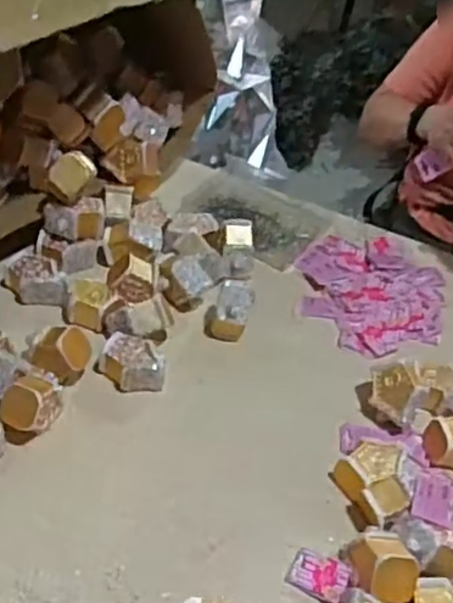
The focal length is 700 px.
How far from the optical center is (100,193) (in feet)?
3.601

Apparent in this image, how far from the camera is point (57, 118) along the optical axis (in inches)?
40.46

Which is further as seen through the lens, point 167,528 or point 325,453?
point 325,453

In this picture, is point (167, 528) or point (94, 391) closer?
point (167, 528)

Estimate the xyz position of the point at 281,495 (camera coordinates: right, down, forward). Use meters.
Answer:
(0.068, 0.237, 0.846)

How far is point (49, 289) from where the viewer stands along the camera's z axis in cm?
98.3

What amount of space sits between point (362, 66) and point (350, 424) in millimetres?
2185

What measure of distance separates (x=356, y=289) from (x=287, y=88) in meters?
1.767

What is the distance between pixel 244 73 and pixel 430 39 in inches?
38.86

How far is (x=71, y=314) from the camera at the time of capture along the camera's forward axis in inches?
38.69

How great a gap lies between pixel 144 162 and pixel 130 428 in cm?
46.5

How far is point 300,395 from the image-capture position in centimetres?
96.2

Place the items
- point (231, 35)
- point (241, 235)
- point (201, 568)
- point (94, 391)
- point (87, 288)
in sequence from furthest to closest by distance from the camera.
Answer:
point (231, 35)
point (241, 235)
point (87, 288)
point (94, 391)
point (201, 568)

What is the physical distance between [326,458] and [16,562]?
0.404 metres

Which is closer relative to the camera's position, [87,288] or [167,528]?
[167,528]

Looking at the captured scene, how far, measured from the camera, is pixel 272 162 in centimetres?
234.8

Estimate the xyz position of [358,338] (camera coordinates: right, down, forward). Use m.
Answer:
(0.186, 0.057, 1.037)

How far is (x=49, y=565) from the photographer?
702 millimetres

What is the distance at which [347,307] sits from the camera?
1.081 m

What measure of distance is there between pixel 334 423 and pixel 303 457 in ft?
0.235

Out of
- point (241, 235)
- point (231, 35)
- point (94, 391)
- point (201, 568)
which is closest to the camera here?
point (201, 568)

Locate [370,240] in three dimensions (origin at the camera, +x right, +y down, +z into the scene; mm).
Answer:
(231, -93, 1213)

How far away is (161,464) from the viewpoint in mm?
840
